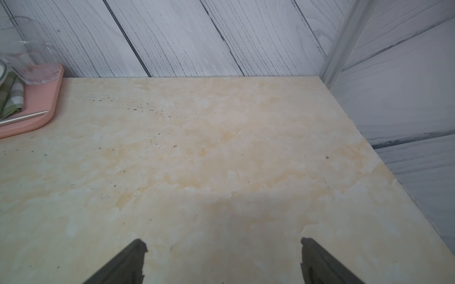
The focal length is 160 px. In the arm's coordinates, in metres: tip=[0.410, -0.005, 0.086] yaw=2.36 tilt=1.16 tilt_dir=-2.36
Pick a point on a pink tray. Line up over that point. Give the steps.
Pink tray: at (40, 95)
Spot straight below the gripper: (224, 261)
Offset right in the image ≈ -0.346 m
Offset up in the image ≈ 0.237 m
Image right, in the arm's axes = (cos(yaw), sin(yaw)) = (cos(2.36), sin(2.36)) = (-0.710, 0.704)
Image up, in the arm's axes = (-sin(yaw), cos(yaw)) = (-0.704, -0.710)
Move = offset right × image right + offset up × image up = -0.346 × (-0.710, 0.704) + 0.237 × (-0.704, -0.710) = (0.079, -0.412) m
New position = tip + move = (0.410, -0.005) + (0.079, -0.412) = (0.489, -0.417) m
Distance to move = √(0.079² + (-0.412)²) = 0.420 m
Lined up before the move (within 0.02 m)? 0.420 ≥ 0.02, so no
